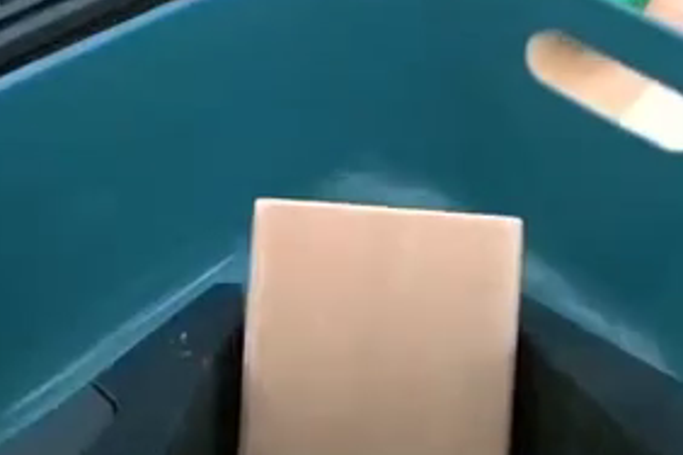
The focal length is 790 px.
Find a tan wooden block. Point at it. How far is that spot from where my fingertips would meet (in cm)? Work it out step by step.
Where the fingertips would meet: at (350, 332), depth ≈ 11.0 cm
Tan wooden block: at (381, 366), depth ≈ 8.6 cm
Forward = object depth - fingertip depth = 8.6 - 11.0 = -2.4 cm
Right of the fingertips ≈ 0.1 cm
Down from the fingertips ≈ 0.0 cm
Distance = √(forward² + right² + down²) = √((-2.4)² + 0.1² + 0.0²) = 2.4 cm
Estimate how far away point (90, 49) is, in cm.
15.8
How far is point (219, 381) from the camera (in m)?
0.084
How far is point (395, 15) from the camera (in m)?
0.216
